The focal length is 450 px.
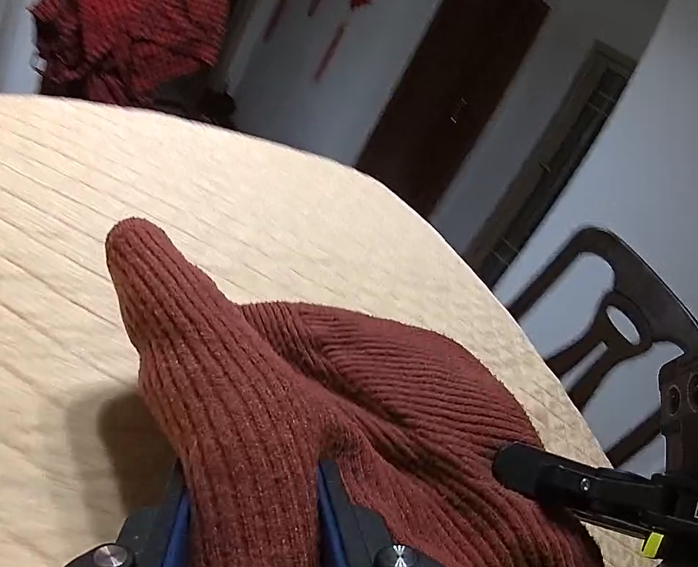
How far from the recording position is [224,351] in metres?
0.14

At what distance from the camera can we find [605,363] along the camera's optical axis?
712mm

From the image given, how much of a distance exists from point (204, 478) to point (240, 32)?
367.0cm

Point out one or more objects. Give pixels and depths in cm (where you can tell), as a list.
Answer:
- red checked cloth (127, 33): 82.5 cm
- rust-brown ribbed knit garment (317, 405)

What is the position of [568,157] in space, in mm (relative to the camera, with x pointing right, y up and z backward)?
(1414, 821, -2541)

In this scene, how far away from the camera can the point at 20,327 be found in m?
0.17

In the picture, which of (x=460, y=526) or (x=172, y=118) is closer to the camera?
(x=460, y=526)

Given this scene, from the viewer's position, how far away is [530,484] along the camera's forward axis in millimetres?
147

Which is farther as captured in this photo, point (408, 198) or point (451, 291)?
point (408, 198)

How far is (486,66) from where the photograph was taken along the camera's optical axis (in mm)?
2641

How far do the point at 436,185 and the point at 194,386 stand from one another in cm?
311.0

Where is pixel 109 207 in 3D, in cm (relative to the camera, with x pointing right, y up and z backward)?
(-17.2, 6.1, -29.5)

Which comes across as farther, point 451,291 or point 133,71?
point 133,71

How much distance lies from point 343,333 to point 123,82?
99.3 centimetres

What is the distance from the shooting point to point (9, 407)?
14.1 centimetres

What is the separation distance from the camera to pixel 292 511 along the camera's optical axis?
99 millimetres

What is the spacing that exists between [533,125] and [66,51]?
8.742 ft

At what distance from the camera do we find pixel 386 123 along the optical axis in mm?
2446
